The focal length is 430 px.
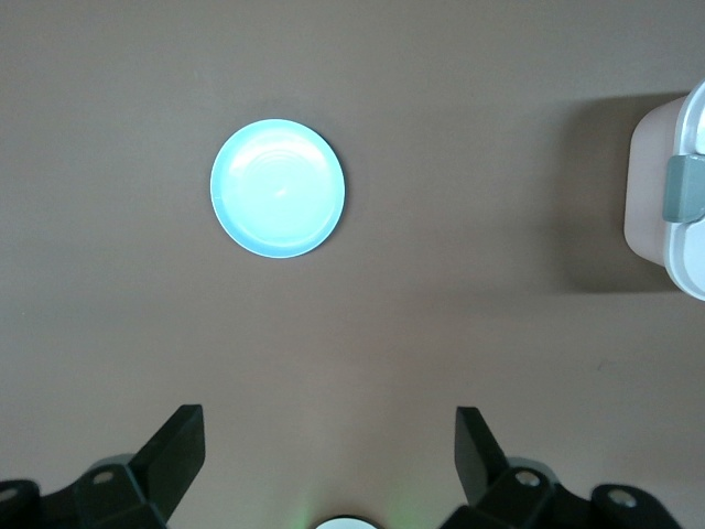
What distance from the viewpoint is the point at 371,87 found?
0.559 meters

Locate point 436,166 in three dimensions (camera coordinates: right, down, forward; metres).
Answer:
(0.108, -0.137, 0.574)

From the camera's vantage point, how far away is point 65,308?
2.159 ft

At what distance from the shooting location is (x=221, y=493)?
0.709m

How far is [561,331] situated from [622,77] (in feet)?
1.120

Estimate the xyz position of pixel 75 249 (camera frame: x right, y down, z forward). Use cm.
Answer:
(-42.2, -2.9, 63.7)

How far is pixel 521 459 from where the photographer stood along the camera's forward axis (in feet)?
2.141

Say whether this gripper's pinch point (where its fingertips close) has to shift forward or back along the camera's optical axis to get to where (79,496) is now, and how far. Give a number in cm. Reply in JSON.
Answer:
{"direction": "back", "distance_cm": 6.6}

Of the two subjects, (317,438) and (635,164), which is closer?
(635,164)

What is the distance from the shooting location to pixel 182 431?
0.435 ft

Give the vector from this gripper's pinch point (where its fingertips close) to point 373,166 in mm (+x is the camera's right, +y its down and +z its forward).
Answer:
(35, -201, 416)

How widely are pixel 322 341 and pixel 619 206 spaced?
452mm

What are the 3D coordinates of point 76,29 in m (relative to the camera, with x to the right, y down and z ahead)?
(-0.377, -0.324, 0.571)

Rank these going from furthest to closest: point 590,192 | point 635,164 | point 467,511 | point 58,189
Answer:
point 58,189 → point 590,192 → point 635,164 → point 467,511

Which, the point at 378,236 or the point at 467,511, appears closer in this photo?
the point at 467,511

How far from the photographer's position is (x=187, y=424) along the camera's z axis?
0.447 ft

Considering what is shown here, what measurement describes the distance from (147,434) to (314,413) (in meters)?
0.284

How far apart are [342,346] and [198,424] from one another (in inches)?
19.53

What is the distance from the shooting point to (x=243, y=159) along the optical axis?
585 mm

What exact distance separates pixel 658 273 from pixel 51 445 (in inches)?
38.68

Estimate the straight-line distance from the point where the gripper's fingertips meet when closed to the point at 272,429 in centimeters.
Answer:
56.0

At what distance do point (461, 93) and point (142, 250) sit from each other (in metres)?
0.501

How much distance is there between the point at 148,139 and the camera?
0.595 m

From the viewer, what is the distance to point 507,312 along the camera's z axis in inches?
23.94

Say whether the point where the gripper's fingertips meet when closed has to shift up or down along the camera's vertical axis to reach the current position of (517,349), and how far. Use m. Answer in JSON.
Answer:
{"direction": "down", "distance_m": 0.055}

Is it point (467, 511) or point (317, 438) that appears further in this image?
point (317, 438)

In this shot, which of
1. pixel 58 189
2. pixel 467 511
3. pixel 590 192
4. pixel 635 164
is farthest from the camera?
pixel 58 189
